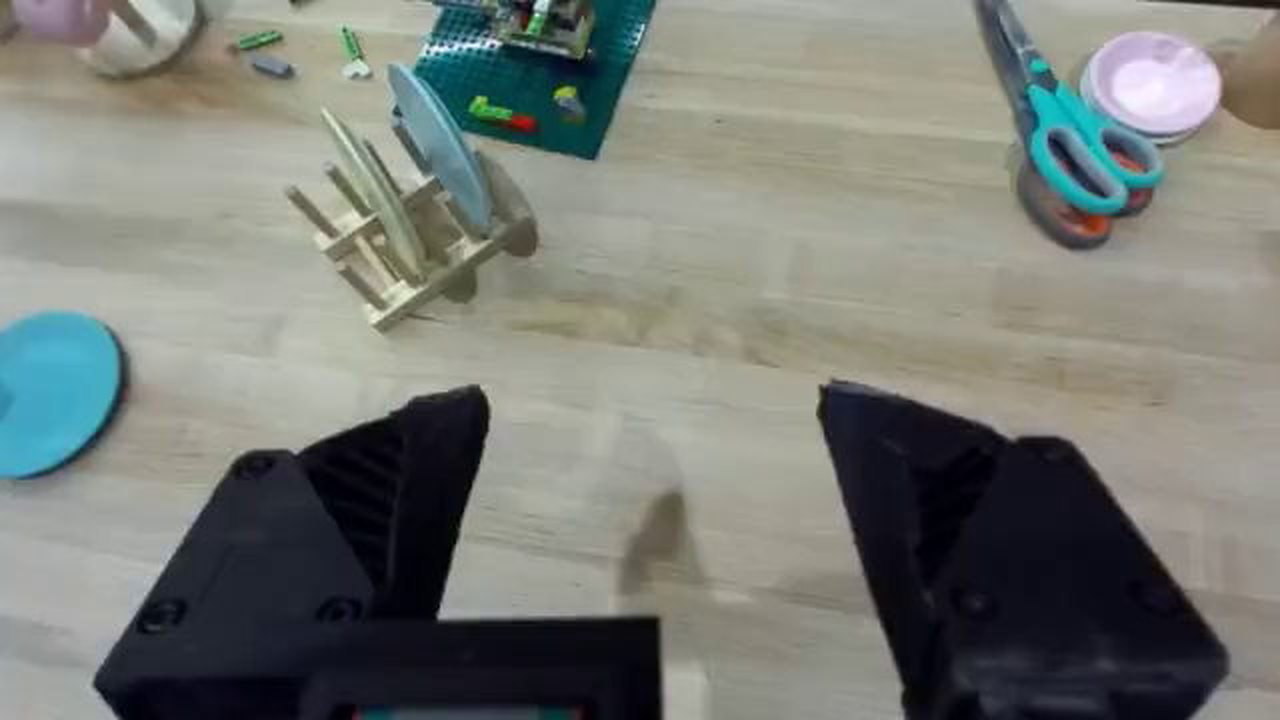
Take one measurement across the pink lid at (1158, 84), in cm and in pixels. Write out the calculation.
True span ≈ 8.1 cm
Endpoints: (1098, 49), (1211, 114)
Apparent span = √((1211 − 1098)² + (114 − 49)²) = 130 px
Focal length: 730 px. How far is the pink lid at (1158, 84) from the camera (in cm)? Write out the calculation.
Depth = focal length × true span / apparent span = 730 × 8.1 / 130 = 45.5 cm
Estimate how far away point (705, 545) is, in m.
0.426
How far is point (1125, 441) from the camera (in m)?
0.426
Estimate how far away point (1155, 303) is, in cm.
45.2
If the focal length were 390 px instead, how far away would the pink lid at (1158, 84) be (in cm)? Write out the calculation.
Depth = focal length × true span / apparent span = 390 × 8.1 / 130 = 24.3 cm
